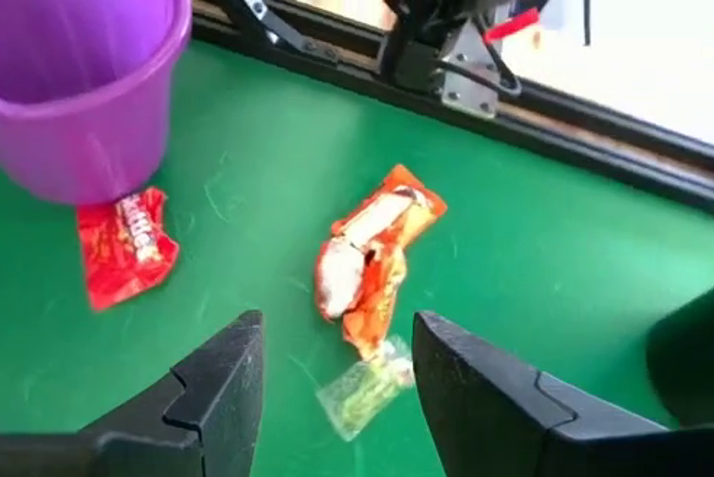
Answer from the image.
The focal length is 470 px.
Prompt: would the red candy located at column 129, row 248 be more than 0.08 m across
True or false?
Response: false

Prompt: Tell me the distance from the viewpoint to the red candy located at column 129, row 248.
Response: roughly 0.323 m

